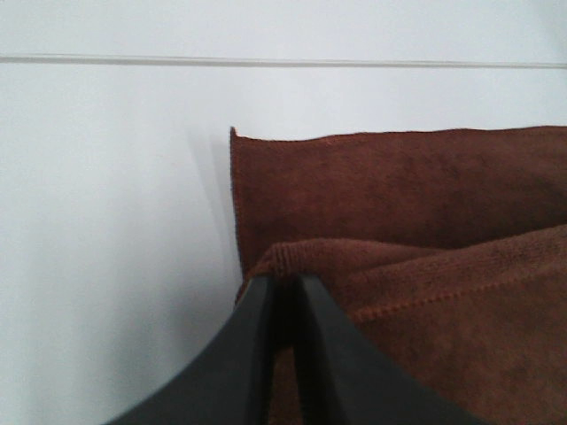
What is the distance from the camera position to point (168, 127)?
0.23m

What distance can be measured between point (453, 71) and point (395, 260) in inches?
7.41

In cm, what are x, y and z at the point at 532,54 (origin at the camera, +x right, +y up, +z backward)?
(18.3, 10.2, -32.3)

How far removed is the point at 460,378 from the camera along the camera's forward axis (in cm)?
18.3

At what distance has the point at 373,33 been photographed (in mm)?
298

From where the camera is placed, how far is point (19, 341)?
0.18 meters

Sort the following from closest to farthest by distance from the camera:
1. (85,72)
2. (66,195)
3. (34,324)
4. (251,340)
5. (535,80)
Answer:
(251,340) < (34,324) < (66,195) < (85,72) < (535,80)

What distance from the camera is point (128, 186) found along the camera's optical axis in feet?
0.70

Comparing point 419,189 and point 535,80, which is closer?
point 419,189

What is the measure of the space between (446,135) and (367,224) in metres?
0.08

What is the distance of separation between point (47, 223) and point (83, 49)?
0.337ft

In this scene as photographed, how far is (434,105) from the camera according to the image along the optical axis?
282mm

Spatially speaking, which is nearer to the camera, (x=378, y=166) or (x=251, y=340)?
(x=251, y=340)

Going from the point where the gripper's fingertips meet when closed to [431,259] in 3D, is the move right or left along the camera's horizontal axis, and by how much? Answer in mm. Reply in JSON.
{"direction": "right", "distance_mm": 58}

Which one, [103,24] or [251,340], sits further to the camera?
[103,24]

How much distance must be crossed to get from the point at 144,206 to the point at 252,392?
15.8 centimetres

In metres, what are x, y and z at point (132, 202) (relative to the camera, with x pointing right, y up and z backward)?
(-0.072, -0.004, -0.211)

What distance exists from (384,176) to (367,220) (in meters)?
0.03

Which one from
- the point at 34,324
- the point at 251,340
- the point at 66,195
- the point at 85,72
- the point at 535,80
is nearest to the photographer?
the point at 251,340

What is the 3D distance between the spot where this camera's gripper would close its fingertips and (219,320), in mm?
85

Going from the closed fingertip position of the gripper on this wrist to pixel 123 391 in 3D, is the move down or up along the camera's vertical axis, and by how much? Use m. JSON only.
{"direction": "down", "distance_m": 0.048}

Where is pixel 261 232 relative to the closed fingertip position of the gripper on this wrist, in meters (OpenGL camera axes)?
(-0.010, 0.013, -0.091)

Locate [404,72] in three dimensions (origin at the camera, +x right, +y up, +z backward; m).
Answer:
(0.081, 0.080, -0.289)

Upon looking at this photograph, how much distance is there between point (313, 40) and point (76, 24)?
0.460 feet

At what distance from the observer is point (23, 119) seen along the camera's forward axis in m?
0.22

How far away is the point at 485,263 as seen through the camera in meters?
0.18

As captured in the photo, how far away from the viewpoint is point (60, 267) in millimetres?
192
